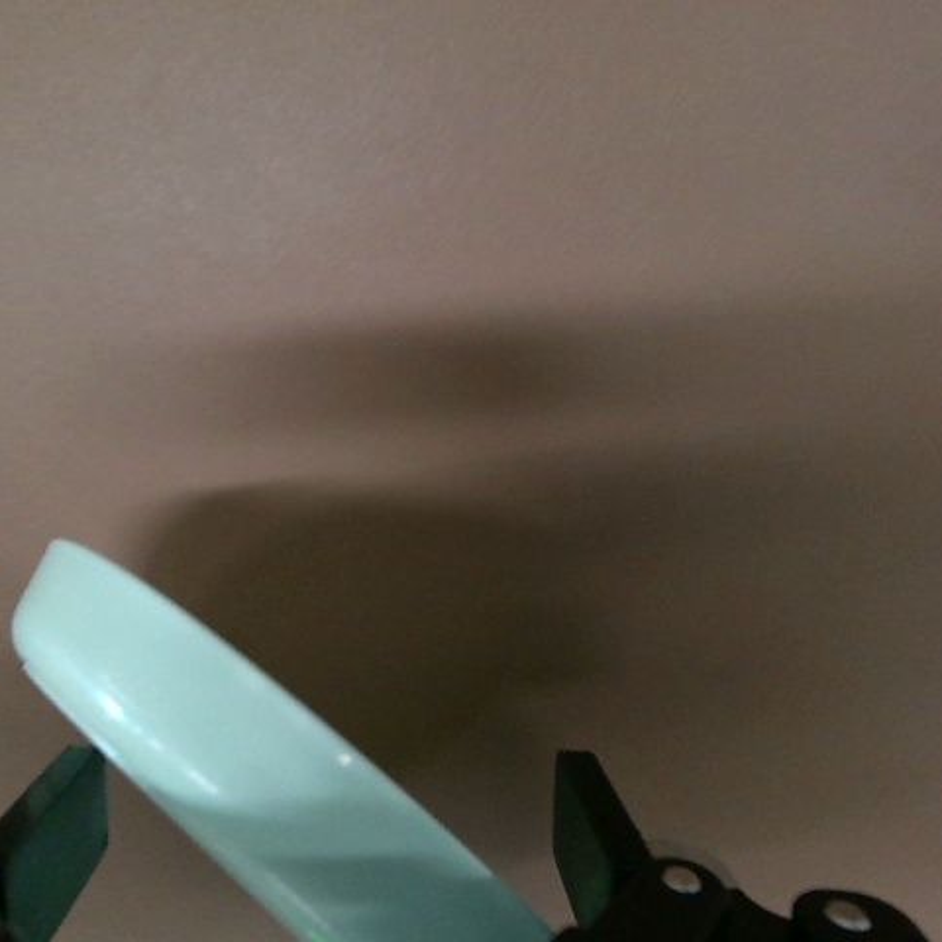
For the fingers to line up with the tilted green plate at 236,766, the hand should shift 0.4 in to the left.
